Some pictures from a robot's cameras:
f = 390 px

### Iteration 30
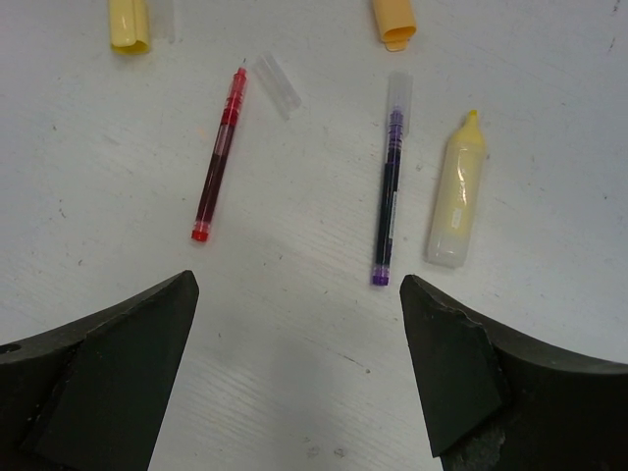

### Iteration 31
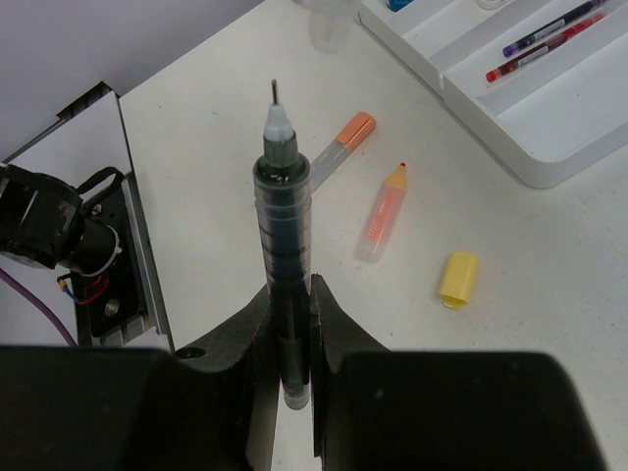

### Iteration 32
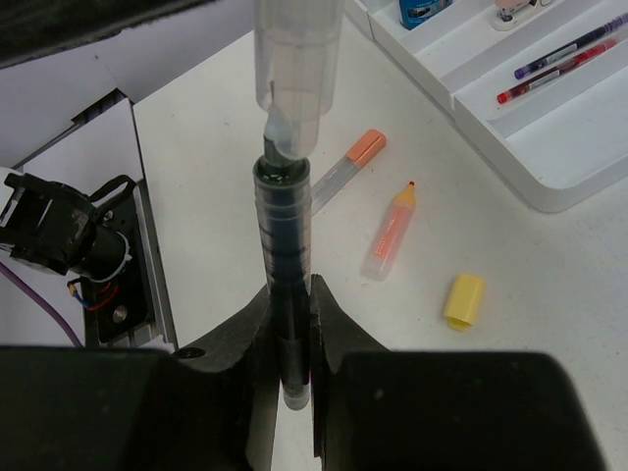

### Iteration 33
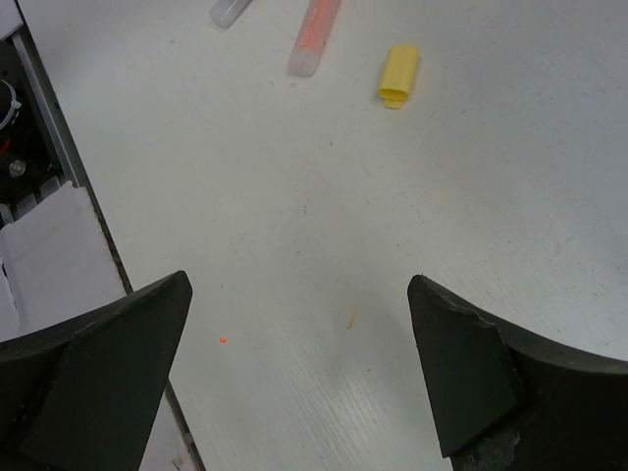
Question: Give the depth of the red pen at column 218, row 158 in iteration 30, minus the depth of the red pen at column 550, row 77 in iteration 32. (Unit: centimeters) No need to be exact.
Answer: -13

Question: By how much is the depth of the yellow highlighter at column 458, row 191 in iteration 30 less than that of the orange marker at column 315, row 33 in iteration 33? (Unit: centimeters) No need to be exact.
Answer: 8

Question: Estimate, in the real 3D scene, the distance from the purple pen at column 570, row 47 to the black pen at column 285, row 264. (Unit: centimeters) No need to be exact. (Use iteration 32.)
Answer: 43

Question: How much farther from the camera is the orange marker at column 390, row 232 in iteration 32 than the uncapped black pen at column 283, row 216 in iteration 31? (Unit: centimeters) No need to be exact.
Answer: 29

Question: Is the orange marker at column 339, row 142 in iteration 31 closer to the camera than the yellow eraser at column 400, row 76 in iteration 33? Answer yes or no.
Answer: No

